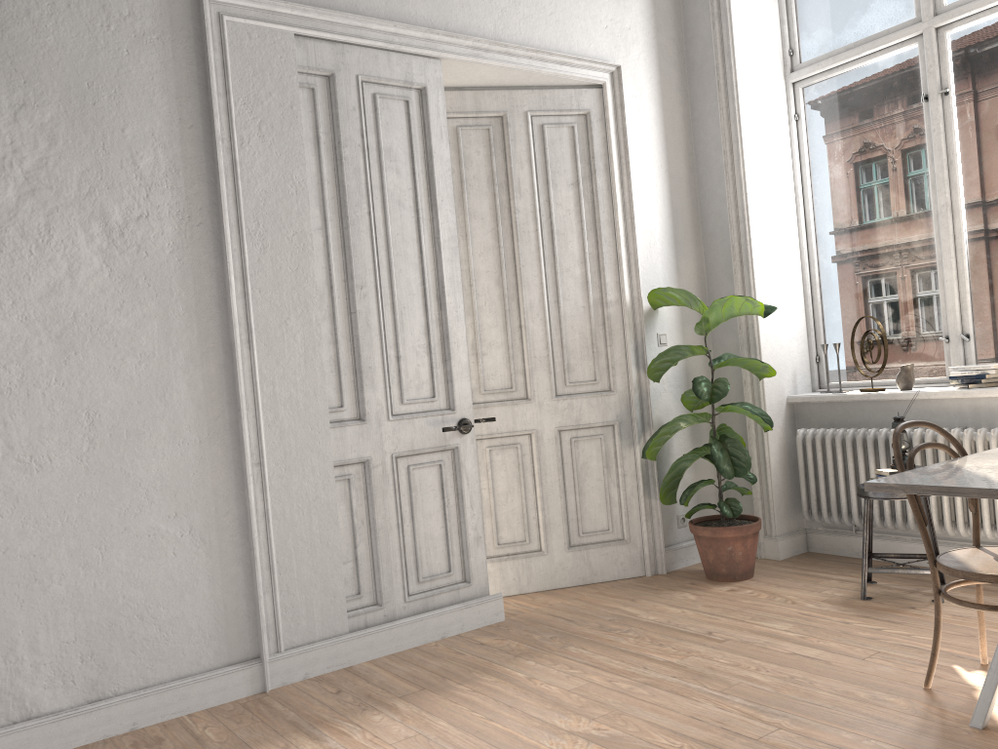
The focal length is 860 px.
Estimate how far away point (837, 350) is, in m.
4.946
